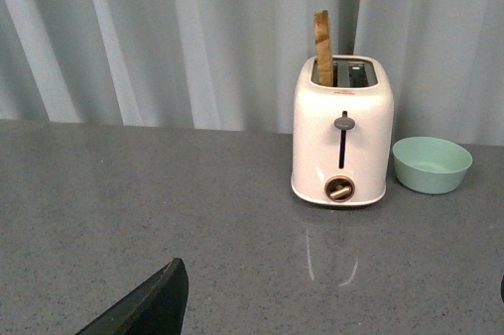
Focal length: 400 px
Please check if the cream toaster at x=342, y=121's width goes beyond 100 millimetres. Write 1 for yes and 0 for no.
1
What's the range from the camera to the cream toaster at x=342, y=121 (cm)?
That's 46.1 centimetres.
